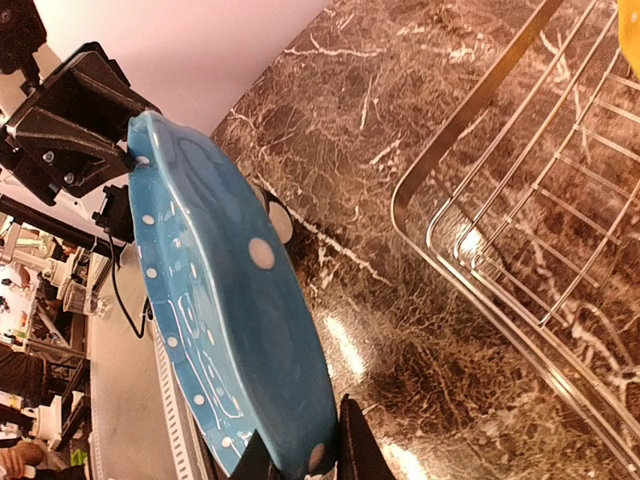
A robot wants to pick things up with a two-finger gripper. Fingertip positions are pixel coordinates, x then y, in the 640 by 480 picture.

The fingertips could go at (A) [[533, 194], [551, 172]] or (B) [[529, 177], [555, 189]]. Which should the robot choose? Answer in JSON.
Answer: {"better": "B", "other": "finger_hits_object"}

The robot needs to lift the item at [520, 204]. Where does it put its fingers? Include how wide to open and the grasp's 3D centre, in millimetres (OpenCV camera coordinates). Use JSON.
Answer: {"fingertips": [[528, 178], [545, 201]], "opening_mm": 24, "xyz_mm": [165, -37, 211]}

